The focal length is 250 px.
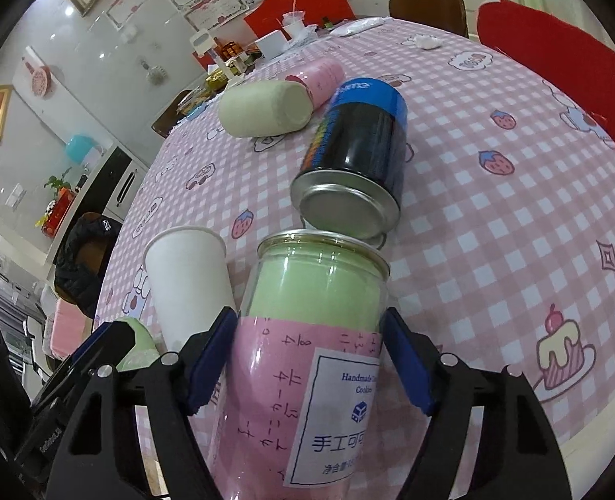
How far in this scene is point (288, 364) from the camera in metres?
0.08

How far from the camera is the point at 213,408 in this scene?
148 millimetres

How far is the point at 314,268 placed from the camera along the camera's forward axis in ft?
0.30

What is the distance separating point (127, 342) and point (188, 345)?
0.06 m

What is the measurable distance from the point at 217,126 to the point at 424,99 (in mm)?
408

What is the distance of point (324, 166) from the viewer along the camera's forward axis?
117mm

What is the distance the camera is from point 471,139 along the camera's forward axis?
15.8 cm

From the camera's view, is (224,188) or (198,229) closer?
(198,229)

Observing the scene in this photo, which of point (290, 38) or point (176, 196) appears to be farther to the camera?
point (290, 38)

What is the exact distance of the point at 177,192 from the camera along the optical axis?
1.193ft

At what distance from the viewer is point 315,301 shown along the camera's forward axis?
0.09m

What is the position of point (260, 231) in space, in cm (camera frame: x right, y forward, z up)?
(-4.1, 21.5, 1.7)

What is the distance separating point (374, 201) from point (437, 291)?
0.206 ft

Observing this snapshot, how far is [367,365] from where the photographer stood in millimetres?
88

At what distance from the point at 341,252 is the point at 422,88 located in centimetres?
25.5

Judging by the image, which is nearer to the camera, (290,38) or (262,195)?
(262,195)

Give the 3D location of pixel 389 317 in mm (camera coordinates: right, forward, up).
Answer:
(37, 104, -30)

